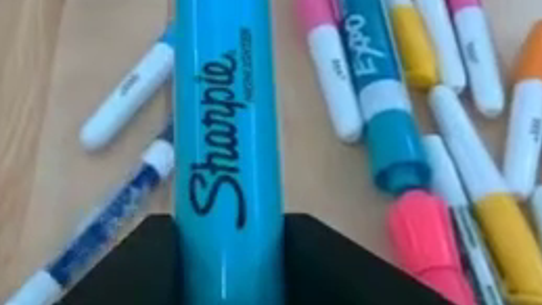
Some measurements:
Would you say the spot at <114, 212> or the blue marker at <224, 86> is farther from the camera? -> the spot at <114, 212>
